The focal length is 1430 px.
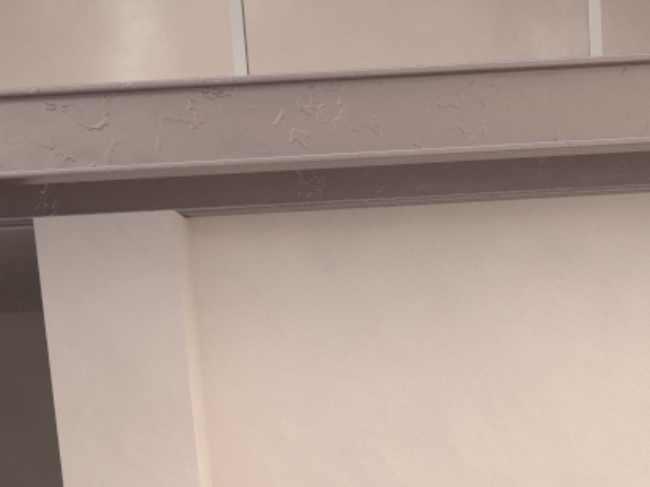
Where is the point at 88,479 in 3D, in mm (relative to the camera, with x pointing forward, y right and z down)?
(4318, -700, 673)

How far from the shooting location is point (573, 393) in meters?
4.36

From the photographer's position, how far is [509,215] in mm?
4443

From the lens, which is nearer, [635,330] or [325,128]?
[325,128]

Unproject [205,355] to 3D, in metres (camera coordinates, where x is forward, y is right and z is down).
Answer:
(4.50, -0.36, 0.33)

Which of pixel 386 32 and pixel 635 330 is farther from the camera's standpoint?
pixel 386 32

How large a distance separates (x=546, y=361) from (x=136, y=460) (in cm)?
125

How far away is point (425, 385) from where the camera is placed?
441cm

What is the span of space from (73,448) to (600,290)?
5.32 ft

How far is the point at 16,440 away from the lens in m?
7.02

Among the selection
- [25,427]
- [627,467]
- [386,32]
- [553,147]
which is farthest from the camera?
[25,427]

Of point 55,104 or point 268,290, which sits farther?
point 268,290

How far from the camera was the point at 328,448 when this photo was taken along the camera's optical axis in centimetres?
443

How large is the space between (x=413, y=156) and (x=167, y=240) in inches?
36.5

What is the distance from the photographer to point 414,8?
641 centimetres

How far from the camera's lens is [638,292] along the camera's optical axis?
14.3ft

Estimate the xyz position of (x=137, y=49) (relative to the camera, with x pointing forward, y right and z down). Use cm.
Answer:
(653, -74, -73)

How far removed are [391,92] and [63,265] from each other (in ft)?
3.82

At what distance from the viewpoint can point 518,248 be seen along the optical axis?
443 centimetres

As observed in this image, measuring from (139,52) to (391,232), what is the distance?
235cm

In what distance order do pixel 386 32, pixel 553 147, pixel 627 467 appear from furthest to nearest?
1. pixel 386 32
2. pixel 627 467
3. pixel 553 147

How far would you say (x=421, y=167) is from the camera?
4474 millimetres

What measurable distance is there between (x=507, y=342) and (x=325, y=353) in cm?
55
